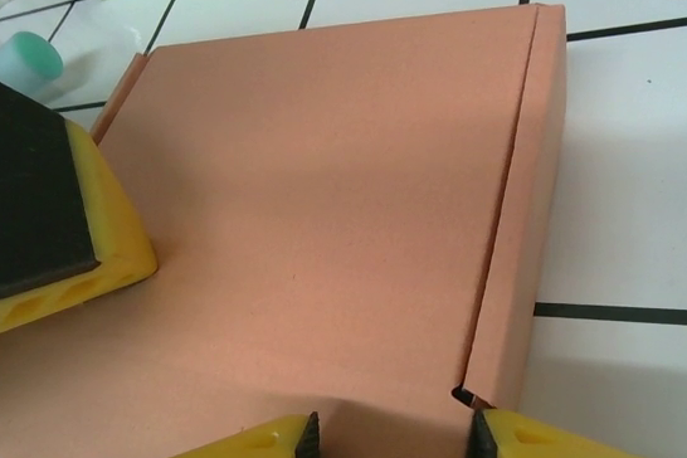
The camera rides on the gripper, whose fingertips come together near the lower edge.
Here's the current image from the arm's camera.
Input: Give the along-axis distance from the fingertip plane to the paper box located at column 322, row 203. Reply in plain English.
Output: It's 4.7 cm.
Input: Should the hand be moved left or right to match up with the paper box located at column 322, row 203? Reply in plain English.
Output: Left.
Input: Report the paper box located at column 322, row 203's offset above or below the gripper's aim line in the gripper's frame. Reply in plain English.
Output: Around 3.0 cm up, I think.
